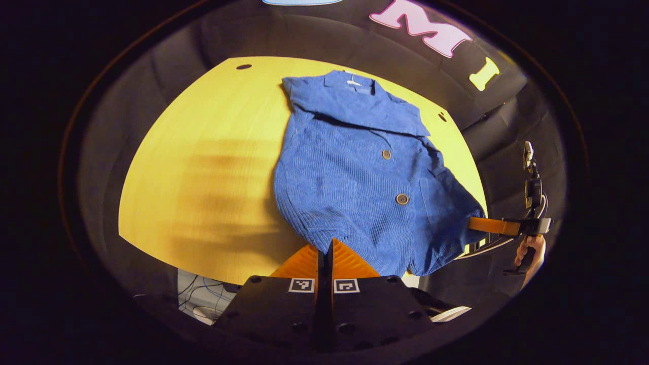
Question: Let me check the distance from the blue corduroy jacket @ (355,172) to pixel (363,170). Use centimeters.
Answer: 1.6

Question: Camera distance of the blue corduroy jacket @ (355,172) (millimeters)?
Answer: 263

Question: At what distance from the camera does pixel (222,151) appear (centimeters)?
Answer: 22.9

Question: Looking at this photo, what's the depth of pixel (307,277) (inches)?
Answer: 3.3

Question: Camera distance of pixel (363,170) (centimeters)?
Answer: 26.6

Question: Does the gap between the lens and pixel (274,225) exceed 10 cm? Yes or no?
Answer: Yes.

